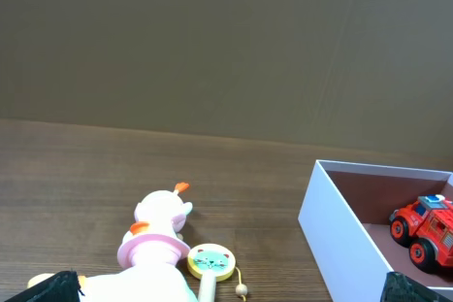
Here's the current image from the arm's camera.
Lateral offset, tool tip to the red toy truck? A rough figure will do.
23 cm to the right
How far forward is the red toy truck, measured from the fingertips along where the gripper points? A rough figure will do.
20 cm
